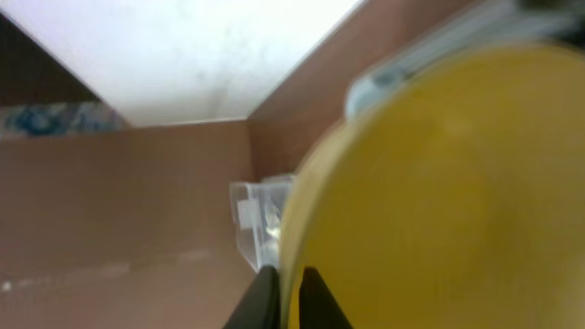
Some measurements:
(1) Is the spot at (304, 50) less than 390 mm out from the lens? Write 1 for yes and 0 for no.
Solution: 0
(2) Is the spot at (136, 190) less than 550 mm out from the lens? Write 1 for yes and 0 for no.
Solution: 0
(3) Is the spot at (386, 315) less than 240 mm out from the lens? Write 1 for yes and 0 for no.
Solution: 1
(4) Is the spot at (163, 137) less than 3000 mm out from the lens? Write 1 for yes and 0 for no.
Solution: 1
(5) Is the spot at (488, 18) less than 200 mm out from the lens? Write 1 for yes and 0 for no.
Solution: 1
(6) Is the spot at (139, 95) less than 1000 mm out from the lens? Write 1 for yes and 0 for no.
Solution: 1
